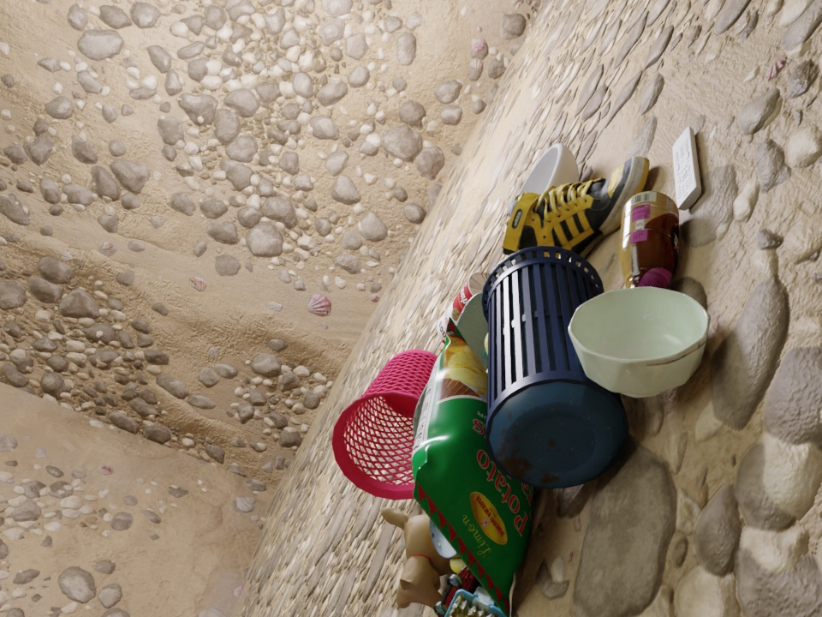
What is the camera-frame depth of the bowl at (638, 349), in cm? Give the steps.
Edge pixels: (568, 334), (707, 334)
Actual size across the line of sight ~ 11.8 cm
Apparent size = 707 - 568 = 139 px
Focal length ~ 790 px
Depth = focal length * actual size / apparent size = 790 * 11.8 / 139 = 67.1 cm
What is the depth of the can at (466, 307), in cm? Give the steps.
Edge pixels: (476, 273), (476, 351)
Actual size across the line of sight ~ 12.9 cm
Apparent size = 351 - 273 = 78 px
Depth = focal length * actual size / apparent size = 790 * 12.9 / 78 = 130.7 cm
